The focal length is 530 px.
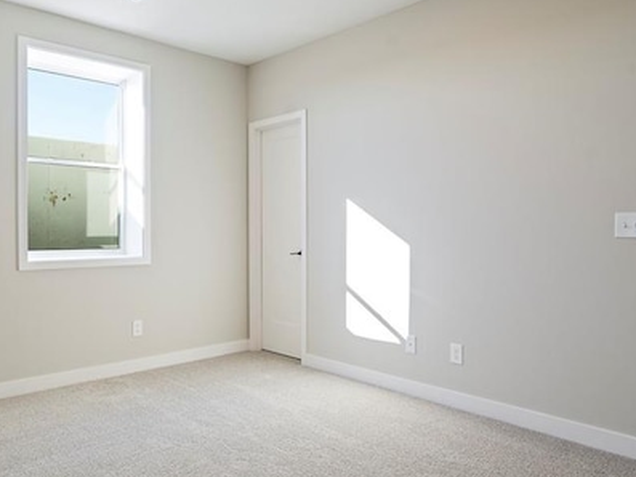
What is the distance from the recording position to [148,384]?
391cm

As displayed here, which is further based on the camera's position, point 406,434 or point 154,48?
point 154,48

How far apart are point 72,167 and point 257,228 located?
1.78 meters

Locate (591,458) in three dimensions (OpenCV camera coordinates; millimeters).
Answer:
(1385, 1125, 2906)

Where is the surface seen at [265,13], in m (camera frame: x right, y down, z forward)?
(-0.40, -1.66, 3.85)

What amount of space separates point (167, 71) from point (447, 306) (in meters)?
3.00

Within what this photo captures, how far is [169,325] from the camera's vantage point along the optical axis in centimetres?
451

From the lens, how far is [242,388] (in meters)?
3.91

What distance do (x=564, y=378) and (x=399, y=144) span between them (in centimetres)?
183

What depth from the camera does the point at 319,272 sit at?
4533 millimetres

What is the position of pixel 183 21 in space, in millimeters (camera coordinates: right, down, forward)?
(-1037, -1663, 3944)

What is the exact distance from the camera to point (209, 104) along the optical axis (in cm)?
481

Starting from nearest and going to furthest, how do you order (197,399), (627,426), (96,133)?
(627,426) < (197,399) < (96,133)

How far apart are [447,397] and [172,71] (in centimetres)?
341

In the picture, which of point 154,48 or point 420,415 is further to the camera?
point 154,48

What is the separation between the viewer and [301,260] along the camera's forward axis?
4.67 meters

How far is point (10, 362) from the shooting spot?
11.6 feet

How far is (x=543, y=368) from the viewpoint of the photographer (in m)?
3.26

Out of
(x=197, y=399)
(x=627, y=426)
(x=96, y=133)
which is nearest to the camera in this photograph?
(x=627, y=426)

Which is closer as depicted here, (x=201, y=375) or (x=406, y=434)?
(x=406, y=434)

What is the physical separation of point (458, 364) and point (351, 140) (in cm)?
183

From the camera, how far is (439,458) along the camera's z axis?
282 centimetres

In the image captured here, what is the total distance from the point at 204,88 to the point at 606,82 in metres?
3.18
